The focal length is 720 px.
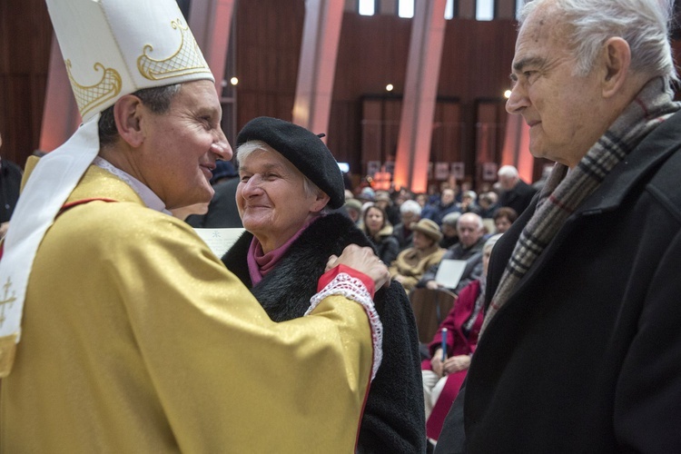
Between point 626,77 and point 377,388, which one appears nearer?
point 626,77

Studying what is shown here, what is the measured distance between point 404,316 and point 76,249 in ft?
3.37

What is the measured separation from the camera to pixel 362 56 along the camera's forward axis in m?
21.5

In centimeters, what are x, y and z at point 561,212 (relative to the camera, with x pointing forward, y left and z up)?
(133, -40, 3)

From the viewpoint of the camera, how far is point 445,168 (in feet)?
72.9

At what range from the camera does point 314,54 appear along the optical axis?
1522 centimetres

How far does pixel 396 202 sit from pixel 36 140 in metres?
9.05

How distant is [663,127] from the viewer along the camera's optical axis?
4.08 ft

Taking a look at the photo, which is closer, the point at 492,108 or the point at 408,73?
the point at 408,73

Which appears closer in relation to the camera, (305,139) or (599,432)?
(599,432)

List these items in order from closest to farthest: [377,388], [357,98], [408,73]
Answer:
[377,388] → [408,73] → [357,98]

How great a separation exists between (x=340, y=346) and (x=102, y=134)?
0.66m

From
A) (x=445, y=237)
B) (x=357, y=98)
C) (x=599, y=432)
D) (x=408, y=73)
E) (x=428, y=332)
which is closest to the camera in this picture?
(x=599, y=432)

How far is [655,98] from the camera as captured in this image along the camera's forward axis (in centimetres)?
131

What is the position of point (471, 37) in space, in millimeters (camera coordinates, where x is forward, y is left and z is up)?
(22062, -3994, 5763)

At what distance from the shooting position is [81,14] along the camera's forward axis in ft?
5.06

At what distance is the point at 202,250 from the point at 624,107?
825 millimetres

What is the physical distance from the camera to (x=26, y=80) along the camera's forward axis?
17.5m

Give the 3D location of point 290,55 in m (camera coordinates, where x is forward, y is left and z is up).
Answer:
(20.39, 1.42, 4.82)

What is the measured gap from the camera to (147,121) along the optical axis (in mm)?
1495

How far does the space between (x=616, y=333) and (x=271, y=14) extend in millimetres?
19893

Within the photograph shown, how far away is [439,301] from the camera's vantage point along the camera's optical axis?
5.12 meters

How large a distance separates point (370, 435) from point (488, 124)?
2119cm
